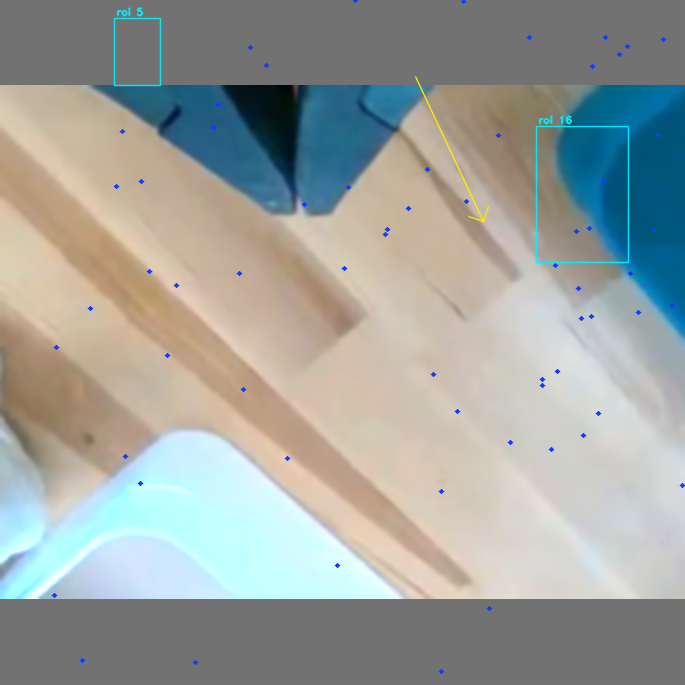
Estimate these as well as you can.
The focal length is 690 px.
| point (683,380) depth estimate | 23.5 cm |
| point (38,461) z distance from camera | 25.2 cm |
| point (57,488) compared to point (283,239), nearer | point (283,239) |
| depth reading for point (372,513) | 25.9 cm |
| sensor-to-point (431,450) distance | 24.8 cm |
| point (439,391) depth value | 23.8 cm |
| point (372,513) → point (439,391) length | 5.6 cm |
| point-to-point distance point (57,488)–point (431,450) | 13.7 cm |
